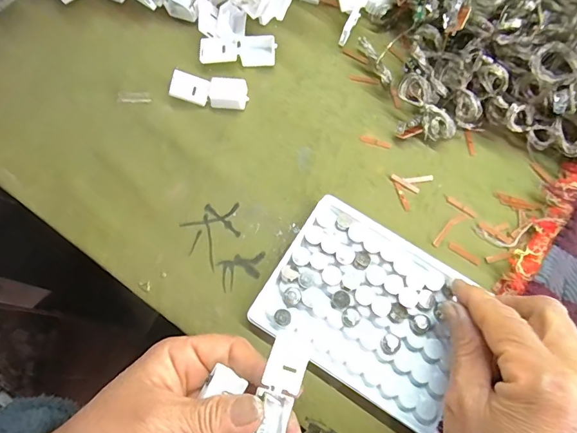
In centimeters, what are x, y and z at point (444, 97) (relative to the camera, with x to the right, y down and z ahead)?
(10.9, -8.3, 30.3)

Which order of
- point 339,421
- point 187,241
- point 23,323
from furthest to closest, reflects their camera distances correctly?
point 23,323, point 187,241, point 339,421

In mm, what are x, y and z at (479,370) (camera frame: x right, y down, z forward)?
(96, 77, 218)

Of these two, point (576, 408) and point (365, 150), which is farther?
point (365, 150)

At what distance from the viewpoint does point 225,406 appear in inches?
8.28

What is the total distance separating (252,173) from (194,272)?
0.078 metres

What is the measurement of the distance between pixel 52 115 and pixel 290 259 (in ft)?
0.654

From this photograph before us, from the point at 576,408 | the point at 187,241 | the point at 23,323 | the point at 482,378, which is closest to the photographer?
the point at 576,408

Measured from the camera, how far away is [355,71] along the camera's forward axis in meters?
0.324

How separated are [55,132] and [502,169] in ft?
1.040

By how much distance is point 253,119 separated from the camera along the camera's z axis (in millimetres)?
307

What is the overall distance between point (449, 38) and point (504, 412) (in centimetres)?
23.7

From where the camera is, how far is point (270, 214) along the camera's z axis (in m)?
0.288

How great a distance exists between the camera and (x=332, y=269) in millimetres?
265

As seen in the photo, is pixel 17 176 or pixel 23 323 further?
pixel 23 323

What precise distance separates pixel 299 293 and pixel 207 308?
2.35 inches

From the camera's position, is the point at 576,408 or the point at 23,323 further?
the point at 23,323

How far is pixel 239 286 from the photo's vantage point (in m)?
0.274

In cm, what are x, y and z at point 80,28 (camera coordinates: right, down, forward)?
(-16.1, -14.6, 32.1)

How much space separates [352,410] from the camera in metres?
0.254

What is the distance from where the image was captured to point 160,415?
0.204m

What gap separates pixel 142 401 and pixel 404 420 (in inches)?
5.83

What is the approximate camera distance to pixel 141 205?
0.288 m
